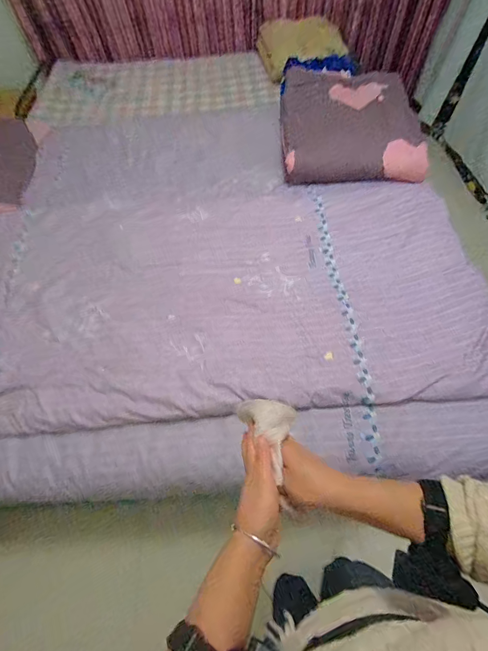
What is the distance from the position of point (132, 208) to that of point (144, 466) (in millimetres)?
973

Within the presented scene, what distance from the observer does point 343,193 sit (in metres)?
1.35

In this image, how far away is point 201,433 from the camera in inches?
35.45

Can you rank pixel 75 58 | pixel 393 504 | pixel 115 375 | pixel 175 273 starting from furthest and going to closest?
pixel 75 58 → pixel 175 273 → pixel 115 375 → pixel 393 504

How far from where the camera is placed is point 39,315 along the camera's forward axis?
1070 mm

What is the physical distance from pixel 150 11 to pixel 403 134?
1.86 m

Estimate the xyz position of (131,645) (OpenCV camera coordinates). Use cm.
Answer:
(-31.4, 89.5, 90.7)

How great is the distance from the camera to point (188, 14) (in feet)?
6.66

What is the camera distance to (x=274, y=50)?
183.7 centimetres

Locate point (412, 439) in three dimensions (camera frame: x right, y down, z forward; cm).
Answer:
(45.4, 30.7, 87.4)

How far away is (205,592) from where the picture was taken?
0.32 metres

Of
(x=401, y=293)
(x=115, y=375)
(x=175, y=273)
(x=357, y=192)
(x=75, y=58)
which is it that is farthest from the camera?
(x=75, y=58)

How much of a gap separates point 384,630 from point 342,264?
1.00 m

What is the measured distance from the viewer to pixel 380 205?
1.27 meters

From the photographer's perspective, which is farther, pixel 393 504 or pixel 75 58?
pixel 75 58

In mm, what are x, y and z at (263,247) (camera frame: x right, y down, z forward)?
(74, -290, 1210)

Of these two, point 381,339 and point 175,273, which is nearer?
point 381,339

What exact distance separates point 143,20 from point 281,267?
208.7cm

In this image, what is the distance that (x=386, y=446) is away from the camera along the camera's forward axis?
0.87 meters

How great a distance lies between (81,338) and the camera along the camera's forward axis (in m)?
1.00

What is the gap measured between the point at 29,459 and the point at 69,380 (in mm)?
240

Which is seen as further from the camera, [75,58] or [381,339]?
[75,58]

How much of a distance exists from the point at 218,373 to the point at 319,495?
1.837 feet
